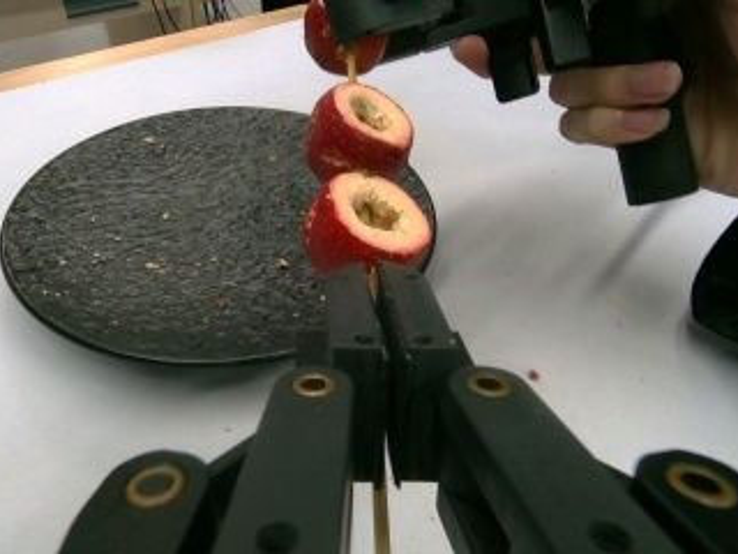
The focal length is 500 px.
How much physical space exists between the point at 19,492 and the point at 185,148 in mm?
203

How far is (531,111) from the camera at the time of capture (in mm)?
418

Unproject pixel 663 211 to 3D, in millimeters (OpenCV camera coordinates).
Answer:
(181, -41, 327)

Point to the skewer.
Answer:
[370, 278]

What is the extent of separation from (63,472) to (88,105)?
29.2cm

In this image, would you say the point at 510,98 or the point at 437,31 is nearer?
the point at 437,31

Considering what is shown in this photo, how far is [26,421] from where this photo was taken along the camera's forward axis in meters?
0.172

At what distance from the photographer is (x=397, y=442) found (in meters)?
0.081

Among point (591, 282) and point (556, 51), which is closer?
point (556, 51)

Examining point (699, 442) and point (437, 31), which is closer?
point (437, 31)

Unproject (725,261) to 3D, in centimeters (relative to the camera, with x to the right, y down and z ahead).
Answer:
(16.0, -0.7, 24.2)

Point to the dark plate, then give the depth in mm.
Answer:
(118,231), 234 mm

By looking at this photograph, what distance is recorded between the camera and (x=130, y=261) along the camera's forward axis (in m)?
0.221

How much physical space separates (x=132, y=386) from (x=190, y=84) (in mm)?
295

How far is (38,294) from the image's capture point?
18.7 cm

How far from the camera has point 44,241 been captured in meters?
0.213

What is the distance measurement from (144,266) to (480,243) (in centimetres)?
17.6

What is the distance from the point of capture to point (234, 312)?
0.206 meters

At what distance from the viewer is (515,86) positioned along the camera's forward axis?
209 mm
